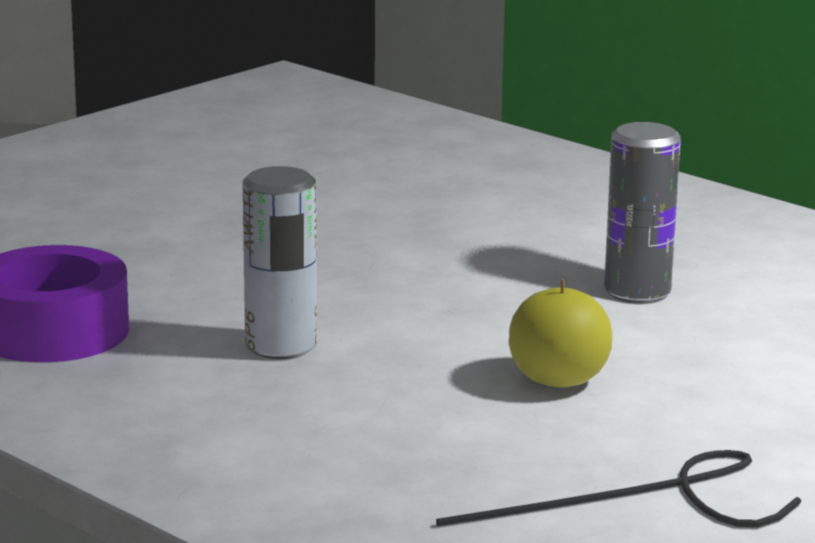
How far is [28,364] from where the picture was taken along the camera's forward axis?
1.601 metres

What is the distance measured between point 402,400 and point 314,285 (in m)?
0.119

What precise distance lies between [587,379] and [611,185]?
0.671 feet

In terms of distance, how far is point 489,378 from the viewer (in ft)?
5.206

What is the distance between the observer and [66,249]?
1.683 meters

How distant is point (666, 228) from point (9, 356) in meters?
0.508

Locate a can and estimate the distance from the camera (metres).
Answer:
(642, 211), 1.691 metres

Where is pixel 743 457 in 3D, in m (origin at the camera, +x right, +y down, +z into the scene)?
(0.224, 0.124, 1.468)

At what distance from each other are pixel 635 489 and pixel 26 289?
52.2 cm

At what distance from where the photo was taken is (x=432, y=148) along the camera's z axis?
2074 mm

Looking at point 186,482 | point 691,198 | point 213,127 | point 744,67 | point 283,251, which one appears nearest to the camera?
point 186,482

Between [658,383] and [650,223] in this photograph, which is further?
[650,223]

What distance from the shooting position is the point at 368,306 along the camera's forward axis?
1.710 meters

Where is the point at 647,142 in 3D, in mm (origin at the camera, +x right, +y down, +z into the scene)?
(182, -98, 1673)

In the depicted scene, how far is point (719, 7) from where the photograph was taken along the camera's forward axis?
2.907 metres

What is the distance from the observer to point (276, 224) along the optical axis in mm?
1571

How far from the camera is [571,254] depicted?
1.820 m

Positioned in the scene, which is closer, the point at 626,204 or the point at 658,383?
the point at 658,383
